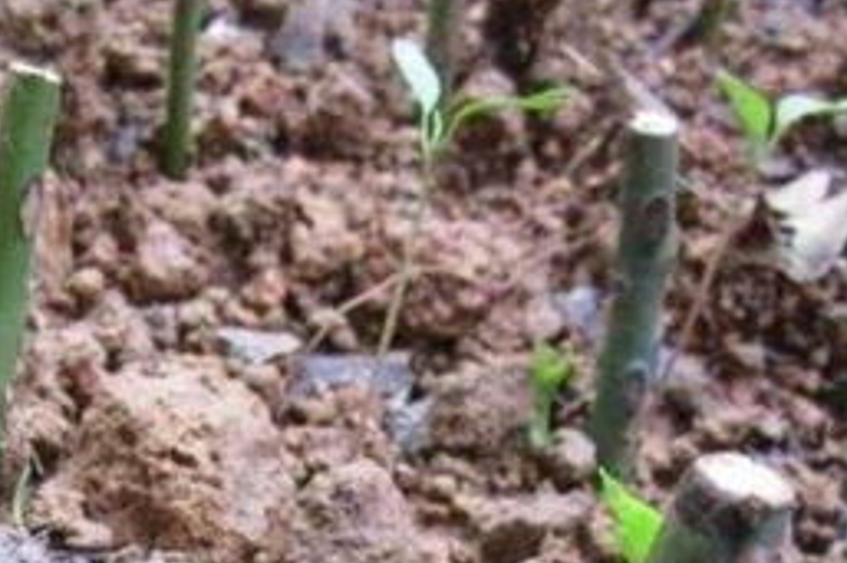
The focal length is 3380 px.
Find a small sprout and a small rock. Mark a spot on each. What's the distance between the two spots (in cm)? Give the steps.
Small sprout: pixel (436, 146), depth ≈ 67.4 cm
Small rock: pixel (350, 541), depth ≈ 62.9 cm
Difference in the image plane ≈ 8.1 cm
Depth difference = 67.4 - 62.9 = 4.5 cm
Straight-line distance = √(difference in the image plane² + depth difference²) = √(8.1² + 4.5²) = 9.3 cm
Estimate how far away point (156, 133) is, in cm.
75.2
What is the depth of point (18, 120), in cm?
59.2
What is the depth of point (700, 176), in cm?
77.8
